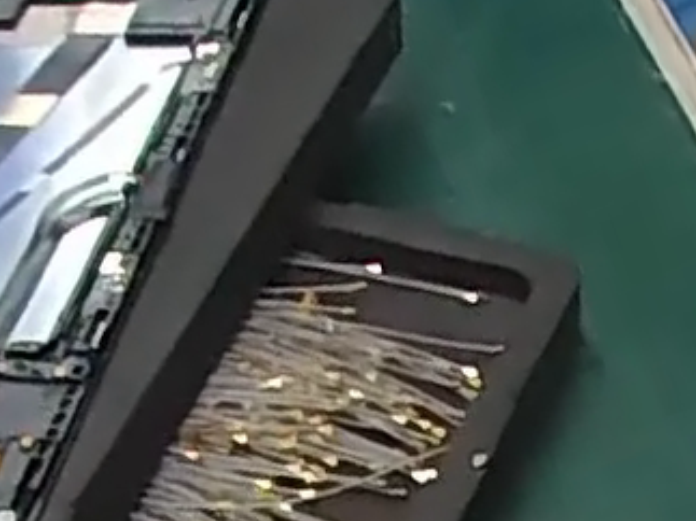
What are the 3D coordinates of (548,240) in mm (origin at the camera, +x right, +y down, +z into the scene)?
(58, -6, 413)

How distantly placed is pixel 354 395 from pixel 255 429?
27 mm

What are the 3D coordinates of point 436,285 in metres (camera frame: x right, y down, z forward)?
(0.023, 0.007, 0.376)

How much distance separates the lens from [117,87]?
0.402 m

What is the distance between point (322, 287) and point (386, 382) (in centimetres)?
3.9

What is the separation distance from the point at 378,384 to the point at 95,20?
0.159 m

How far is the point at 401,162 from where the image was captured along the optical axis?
1.404ft

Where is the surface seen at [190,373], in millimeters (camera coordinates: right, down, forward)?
(-38, 28, 338)

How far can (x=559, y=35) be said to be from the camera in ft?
1.739

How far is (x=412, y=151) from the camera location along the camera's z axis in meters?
0.434

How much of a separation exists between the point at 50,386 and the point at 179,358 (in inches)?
1.45

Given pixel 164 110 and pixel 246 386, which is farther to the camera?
pixel 164 110

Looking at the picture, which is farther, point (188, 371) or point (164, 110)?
point (164, 110)

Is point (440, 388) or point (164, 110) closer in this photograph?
point (440, 388)

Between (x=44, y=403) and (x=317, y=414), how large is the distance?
6.8 centimetres

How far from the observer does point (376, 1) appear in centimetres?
42.9

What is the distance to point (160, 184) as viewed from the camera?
35.8cm

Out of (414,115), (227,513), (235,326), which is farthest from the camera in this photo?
(414,115)

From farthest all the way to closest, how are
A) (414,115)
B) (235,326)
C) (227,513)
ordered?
(414,115) → (235,326) → (227,513)

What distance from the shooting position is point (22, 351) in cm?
31.6

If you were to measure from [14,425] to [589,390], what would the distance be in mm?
145

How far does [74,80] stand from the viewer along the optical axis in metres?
0.408

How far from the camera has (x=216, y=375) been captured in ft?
1.124
